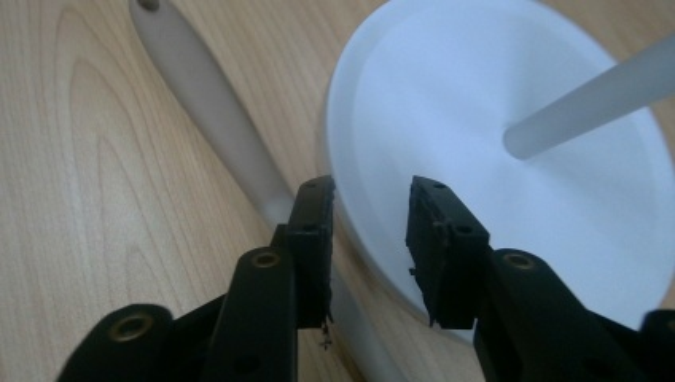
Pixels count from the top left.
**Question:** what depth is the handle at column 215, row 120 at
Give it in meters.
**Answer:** 0.157m

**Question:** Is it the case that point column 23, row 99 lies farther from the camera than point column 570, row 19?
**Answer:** No

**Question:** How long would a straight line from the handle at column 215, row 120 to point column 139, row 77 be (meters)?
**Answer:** 0.041m

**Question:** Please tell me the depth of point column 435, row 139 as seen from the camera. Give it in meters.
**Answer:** 0.173m

